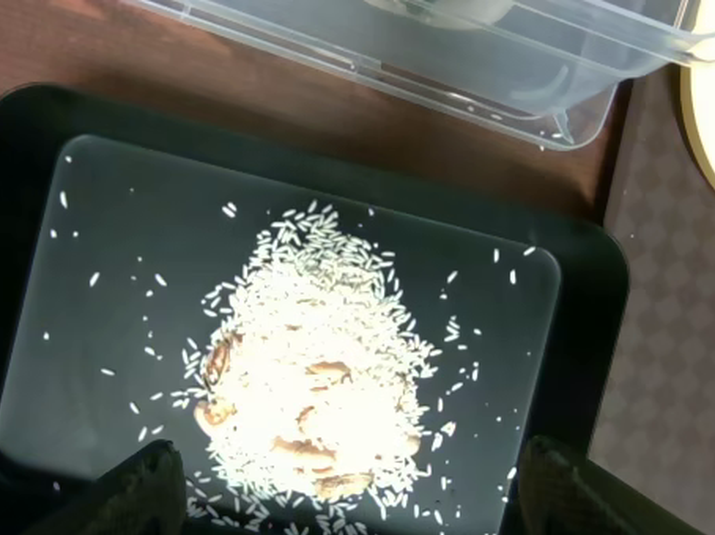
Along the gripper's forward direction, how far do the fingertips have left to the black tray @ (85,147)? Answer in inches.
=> That'd be 6.6in.
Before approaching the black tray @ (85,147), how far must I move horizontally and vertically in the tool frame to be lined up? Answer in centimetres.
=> Shift 12.0cm left and 2.6cm up.
